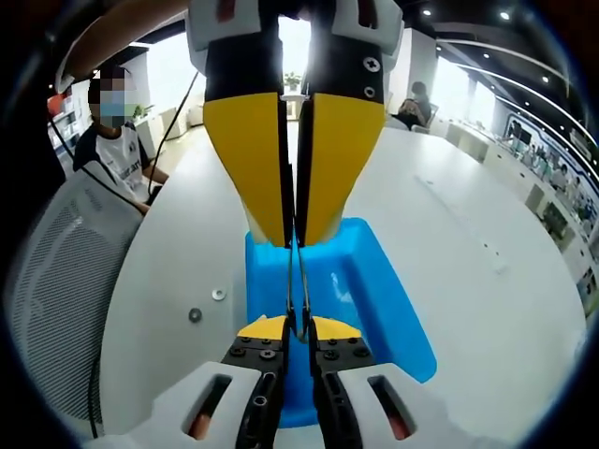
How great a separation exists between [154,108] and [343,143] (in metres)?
4.597

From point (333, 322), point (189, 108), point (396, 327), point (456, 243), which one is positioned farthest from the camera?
point (189, 108)

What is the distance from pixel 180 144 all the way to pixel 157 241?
352.2 cm

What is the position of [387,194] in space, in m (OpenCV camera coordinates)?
(0.156, -0.063, 0.333)

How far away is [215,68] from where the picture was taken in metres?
0.038

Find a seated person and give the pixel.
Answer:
[118,154]

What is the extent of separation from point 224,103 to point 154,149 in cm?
344.6

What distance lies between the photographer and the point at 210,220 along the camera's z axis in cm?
27.3

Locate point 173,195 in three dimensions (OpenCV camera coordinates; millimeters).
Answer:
(-249, -64, 323)

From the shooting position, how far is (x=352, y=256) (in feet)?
0.710

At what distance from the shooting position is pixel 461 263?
0.707ft

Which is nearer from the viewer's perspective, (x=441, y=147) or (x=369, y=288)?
(x=369, y=288)

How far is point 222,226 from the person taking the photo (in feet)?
0.863

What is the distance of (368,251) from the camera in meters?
0.188

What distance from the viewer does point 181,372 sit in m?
0.120

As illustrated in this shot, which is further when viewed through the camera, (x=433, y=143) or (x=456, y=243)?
(x=433, y=143)

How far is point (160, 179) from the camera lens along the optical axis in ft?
2.397

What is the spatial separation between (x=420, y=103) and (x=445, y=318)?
2.480 m
